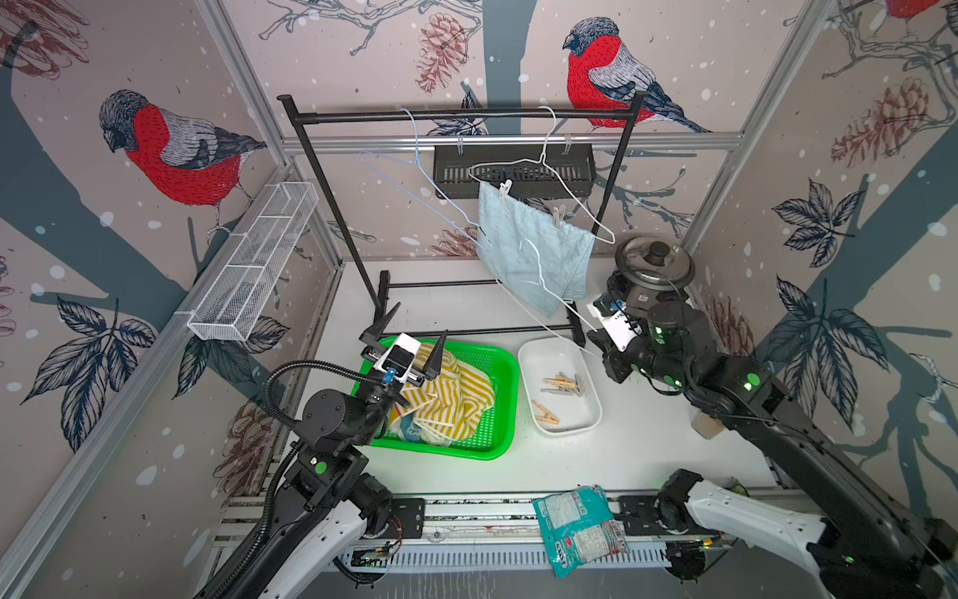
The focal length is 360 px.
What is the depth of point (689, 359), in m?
0.466
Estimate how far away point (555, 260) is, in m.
0.891
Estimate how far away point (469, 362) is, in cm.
93.2
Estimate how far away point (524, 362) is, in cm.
97.2
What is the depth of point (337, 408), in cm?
45.2
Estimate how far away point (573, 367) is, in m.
0.966
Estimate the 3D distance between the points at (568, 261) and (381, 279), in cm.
62.1
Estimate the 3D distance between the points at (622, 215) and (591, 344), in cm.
45.0
